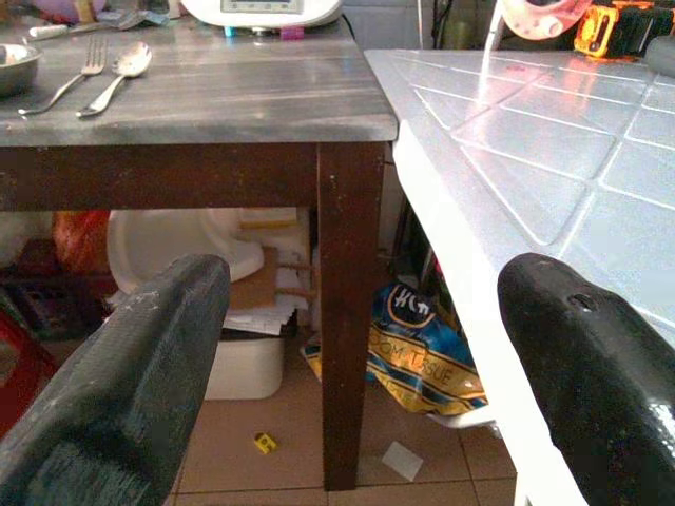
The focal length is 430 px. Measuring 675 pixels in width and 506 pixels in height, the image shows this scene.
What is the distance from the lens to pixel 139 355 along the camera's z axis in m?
0.062

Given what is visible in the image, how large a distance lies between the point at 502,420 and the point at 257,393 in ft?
2.827

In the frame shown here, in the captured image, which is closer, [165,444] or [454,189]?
[165,444]

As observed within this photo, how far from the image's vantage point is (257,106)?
1.221ft

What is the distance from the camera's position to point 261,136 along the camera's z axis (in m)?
0.347

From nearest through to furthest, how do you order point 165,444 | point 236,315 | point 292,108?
point 165,444 < point 292,108 < point 236,315

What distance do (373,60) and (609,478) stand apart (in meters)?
0.564

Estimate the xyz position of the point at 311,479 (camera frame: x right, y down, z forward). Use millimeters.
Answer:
(-56, 431, 816)

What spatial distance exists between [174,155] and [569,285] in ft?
1.189

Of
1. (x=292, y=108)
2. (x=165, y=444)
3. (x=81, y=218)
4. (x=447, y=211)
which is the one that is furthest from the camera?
(x=81, y=218)

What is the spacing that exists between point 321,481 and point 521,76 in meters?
0.755

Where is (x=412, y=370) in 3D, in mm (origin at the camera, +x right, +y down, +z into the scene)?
(133, 217, 796)

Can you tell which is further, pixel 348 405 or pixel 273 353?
pixel 273 353

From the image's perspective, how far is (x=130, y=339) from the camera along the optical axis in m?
0.064

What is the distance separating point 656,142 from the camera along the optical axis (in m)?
0.318

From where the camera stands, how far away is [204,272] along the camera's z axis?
8.6cm

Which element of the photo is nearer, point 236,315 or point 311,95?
point 311,95

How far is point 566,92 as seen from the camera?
43.8 centimetres

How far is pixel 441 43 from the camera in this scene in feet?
2.743

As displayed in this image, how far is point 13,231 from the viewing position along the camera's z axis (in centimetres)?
94.9

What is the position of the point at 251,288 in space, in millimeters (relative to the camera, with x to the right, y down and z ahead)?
(-178, 70, 854)

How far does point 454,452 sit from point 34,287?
1.002m

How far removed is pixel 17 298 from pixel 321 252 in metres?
0.935
